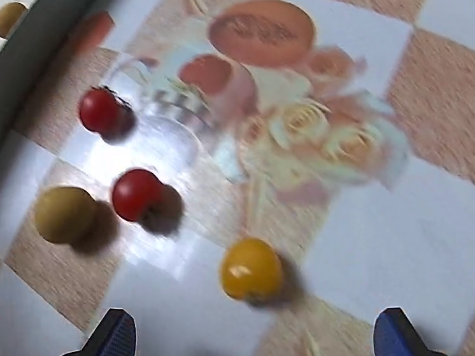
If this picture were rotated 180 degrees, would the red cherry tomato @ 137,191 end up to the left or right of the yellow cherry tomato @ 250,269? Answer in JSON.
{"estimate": "right"}
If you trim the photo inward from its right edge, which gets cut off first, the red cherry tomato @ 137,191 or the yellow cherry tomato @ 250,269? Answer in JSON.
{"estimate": "the yellow cherry tomato"}
